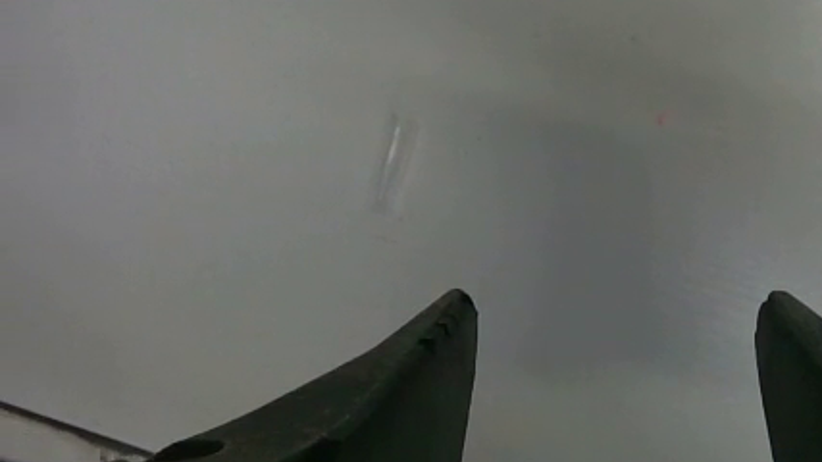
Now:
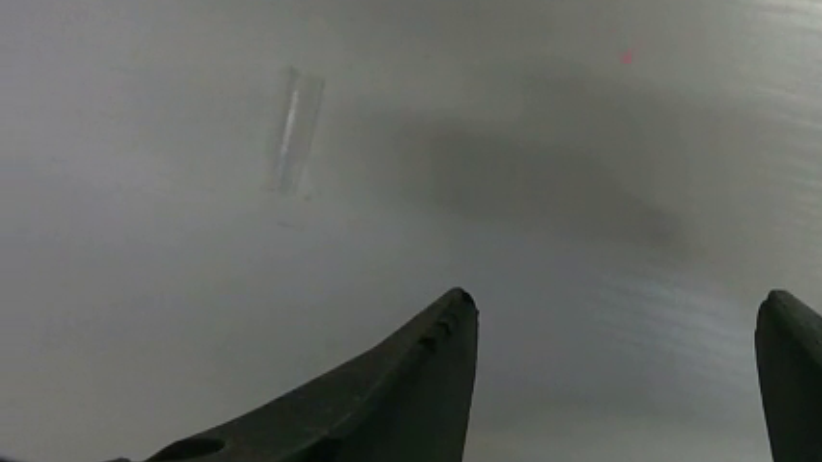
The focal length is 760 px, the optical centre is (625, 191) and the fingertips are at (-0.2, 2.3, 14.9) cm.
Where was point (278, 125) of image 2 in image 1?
[381, 157]
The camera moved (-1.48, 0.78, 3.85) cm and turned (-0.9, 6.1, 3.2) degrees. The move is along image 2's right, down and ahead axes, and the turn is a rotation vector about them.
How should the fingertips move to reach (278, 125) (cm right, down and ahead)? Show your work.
Match in image 1: (381, 157)
Lens distortion: small
With the camera's turn undone = (381, 157) rotated by (0.9, -6.1, -3.2) degrees = (286, 160)
Disparity in y = 160 − 125 = 35 px
Pixels from centre = 160 − 191 = -31 px
Depth = (focal length × move down − pixels from centre × move ahead) / disparity = (760 × 0.78 − (-31) × 3.85) / 35 = (592.8 − (-119.35)) / 35 = 712.15 / 35 = 20.3 cm
Right of the camera = (x − centre x) × depth / focal length = (278 − 625) × 20.3 / 760 = -9.3 cm
Down from the camera = (y − centre y) × depth / focal length = (125 − 191) × 20.3 / 760 = -1.8 cm
Offset = (right, down, depth) − fingertips = (-9.3, -1.8, 20.3) − (-0.2, 2.3, 14.9) = (-9.1, -4.1, 5.4) cm
Between the fingers? no
